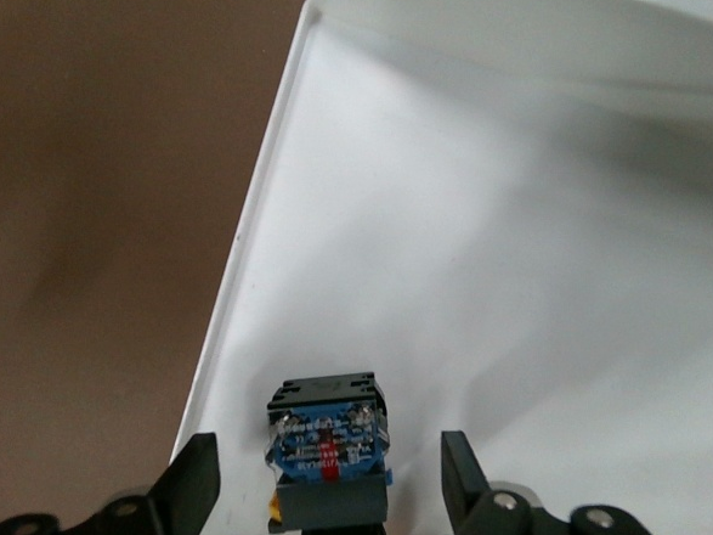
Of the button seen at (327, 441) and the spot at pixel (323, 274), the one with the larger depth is the spot at pixel (323, 274).
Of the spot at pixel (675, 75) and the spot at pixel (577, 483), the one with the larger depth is the spot at pixel (577, 483).
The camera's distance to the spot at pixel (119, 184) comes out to 18.9 cm.
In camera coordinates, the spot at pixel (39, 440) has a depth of 20.1 cm.
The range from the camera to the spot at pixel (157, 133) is 18.7 cm.
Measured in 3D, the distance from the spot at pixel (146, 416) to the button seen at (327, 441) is 10.0 cm.
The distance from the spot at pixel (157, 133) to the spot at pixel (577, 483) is 20.7 cm.
